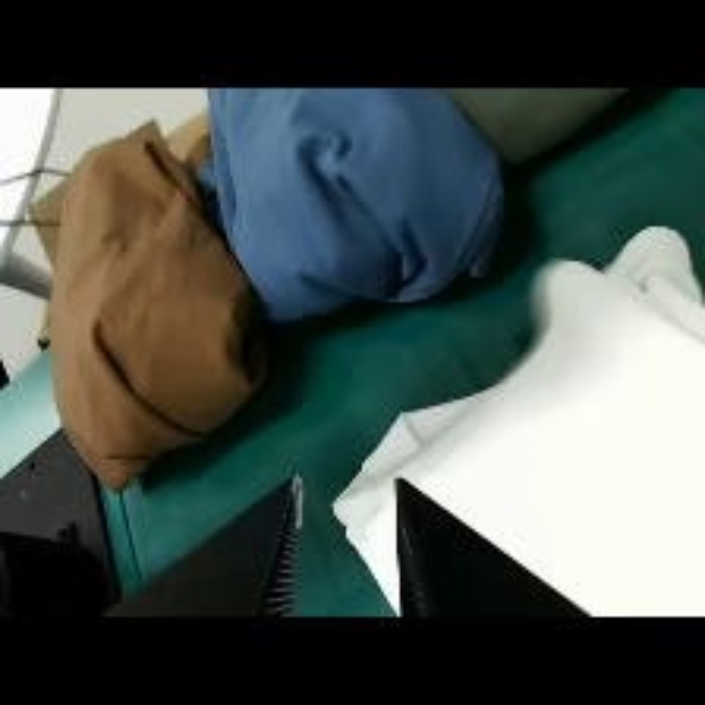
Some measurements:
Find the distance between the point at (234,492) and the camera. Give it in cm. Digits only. 41.6
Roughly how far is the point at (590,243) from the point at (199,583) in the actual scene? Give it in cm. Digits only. 27.7
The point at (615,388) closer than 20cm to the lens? no
